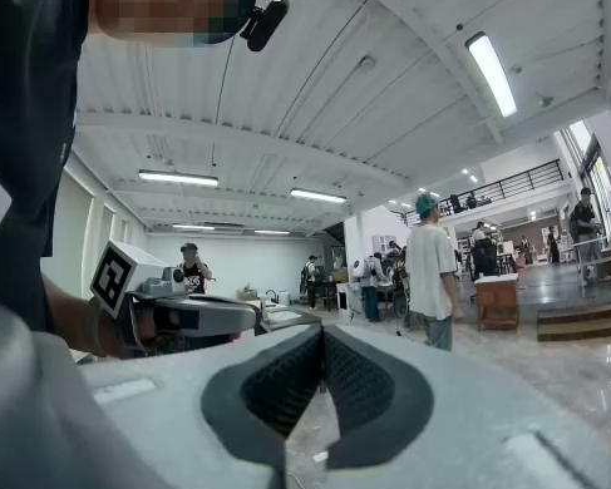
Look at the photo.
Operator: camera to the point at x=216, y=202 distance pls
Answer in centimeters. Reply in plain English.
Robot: The point at x=216, y=202 appears at a camera distance of 418.5cm.
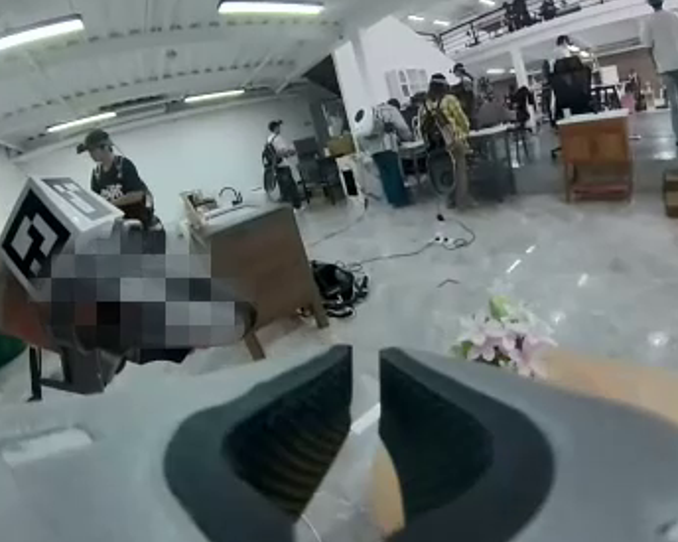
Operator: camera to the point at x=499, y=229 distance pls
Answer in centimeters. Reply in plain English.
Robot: The point at x=499, y=229 appears at a camera distance of 228.0cm.
